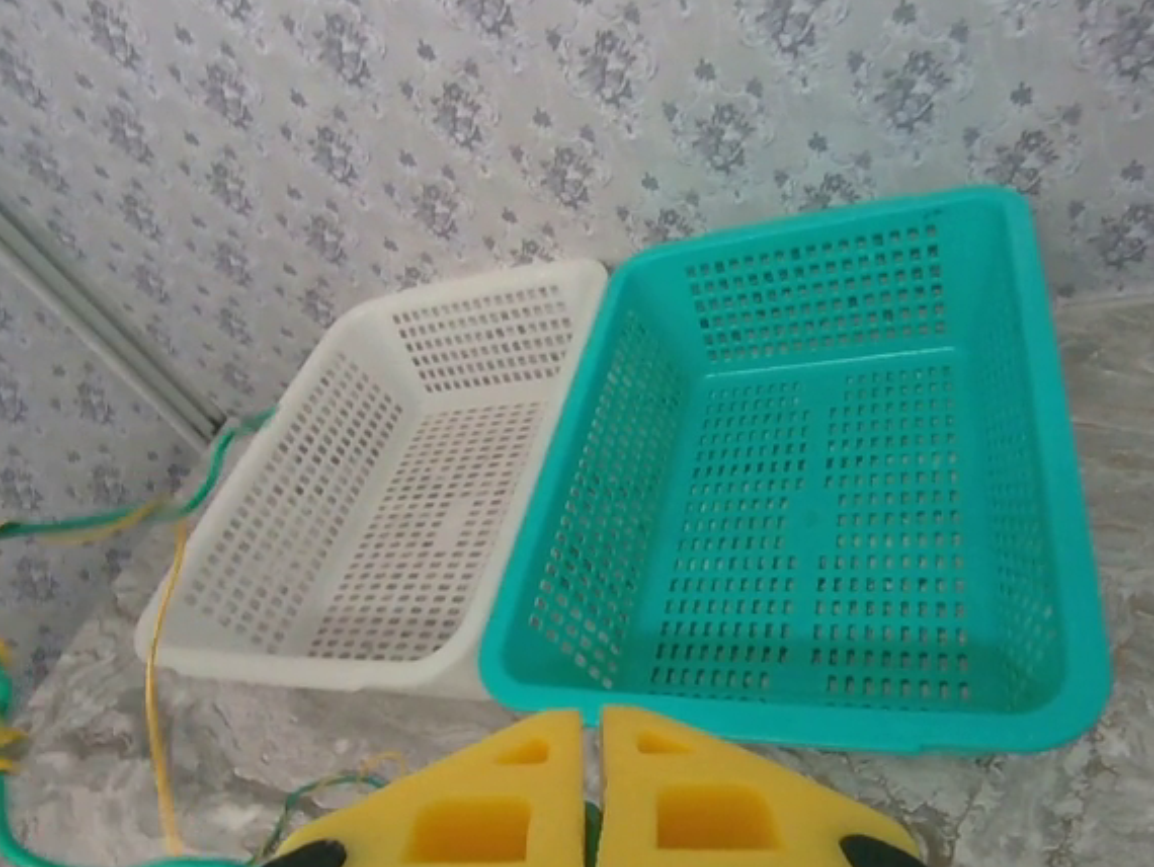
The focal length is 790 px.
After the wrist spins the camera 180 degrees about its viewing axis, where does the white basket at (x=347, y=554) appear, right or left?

right

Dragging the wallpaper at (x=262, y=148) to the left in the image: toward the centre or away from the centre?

away from the centre

